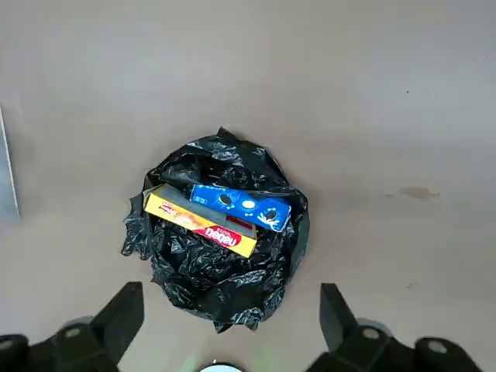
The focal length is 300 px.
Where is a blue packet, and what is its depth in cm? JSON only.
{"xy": [269, 212], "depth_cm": 53.7}
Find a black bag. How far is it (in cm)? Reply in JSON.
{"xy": [228, 288], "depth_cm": 61.7}
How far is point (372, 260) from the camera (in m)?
0.62
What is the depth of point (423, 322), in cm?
66.2
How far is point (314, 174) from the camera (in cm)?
57.9
